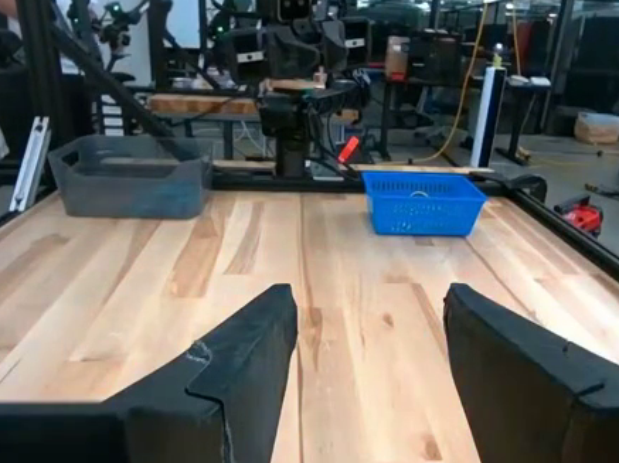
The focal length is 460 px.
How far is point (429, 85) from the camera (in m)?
3.615
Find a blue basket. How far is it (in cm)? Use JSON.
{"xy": [422, 204], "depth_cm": 58.1}
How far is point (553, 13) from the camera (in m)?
4.697
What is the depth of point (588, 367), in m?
0.067
